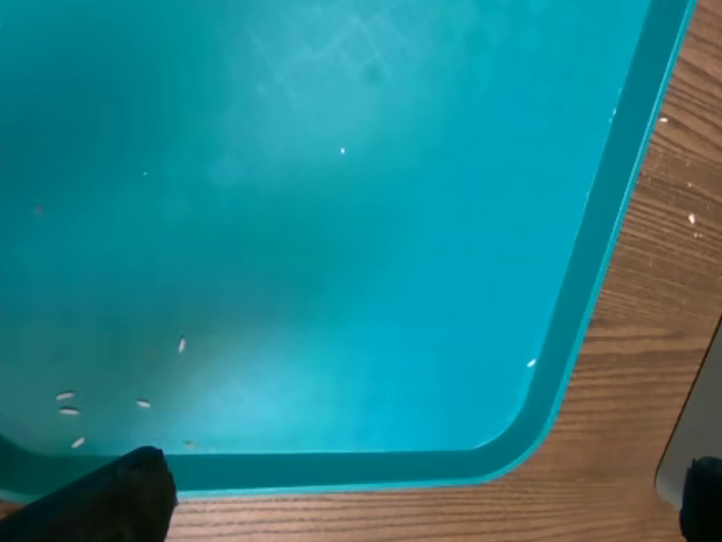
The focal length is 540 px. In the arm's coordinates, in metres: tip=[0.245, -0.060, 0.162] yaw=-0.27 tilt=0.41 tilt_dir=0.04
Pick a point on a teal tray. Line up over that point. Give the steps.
Teal tray: at (267, 191)
Going straight down, the gripper lands at: (283, 243)
Offset right in the image: about -0.005 m
Offset up in the image: about 0.025 m
Image right, in the arm's axes = (cos(yaw), sin(yaw)) = (cos(-0.27), sin(-0.27)) = (0.964, -0.267)
Image up, in the arm's axes = (-sin(yaw), cos(yaw)) = (0.267, 0.964)
Move = offset right * image right + offset up * image up = -0.005 * (0.964, -0.267) + 0.025 * (0.267, 0.964) = (0.002, 0.025) m
Target = tip + move = (0.245, -0.060) + (0.002, 0.025) = (0.247, -0.035) m
Distance to move = sqrt(0.002^2 + 0.025^2) = 0.025 m
Already lined up (within 0.02 m)? 0.025 >= 0.02, so no
